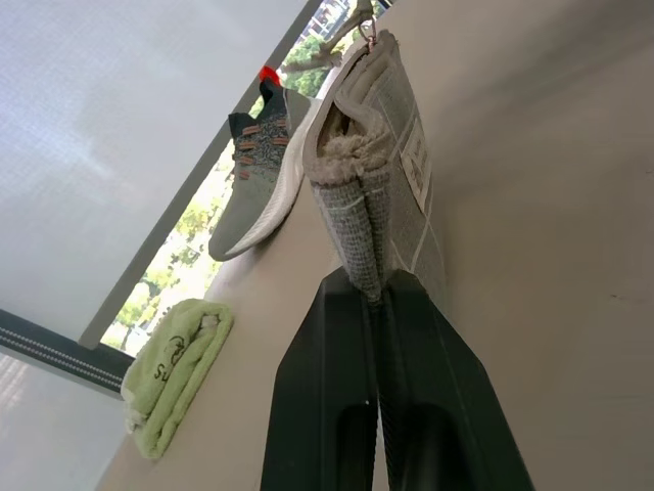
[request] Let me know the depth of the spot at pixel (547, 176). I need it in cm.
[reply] 16.2 cm
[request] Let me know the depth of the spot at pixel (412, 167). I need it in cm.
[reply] 15.4 cm
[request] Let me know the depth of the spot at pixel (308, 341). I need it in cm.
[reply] 6.9 cm
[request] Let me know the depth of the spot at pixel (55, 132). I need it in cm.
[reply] 66.9 cm
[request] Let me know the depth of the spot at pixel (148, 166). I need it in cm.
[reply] 73.6 cm
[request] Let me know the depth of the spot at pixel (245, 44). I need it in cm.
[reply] 82.6 cm
